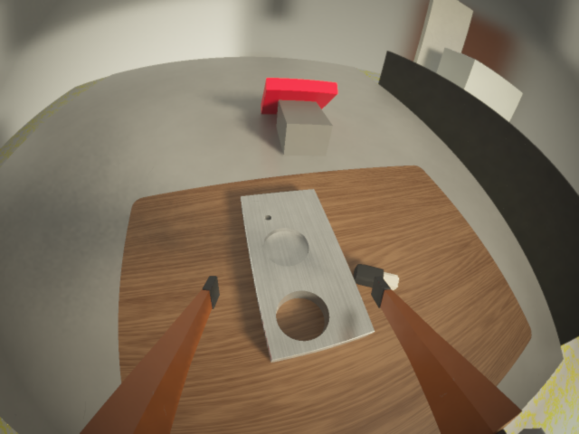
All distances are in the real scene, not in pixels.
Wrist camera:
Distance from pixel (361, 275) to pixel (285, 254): 6cm
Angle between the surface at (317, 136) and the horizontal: 90°
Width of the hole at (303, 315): 4cm
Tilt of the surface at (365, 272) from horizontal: 4°
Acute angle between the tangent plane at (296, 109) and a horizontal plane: 0°
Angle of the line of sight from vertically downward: 41°
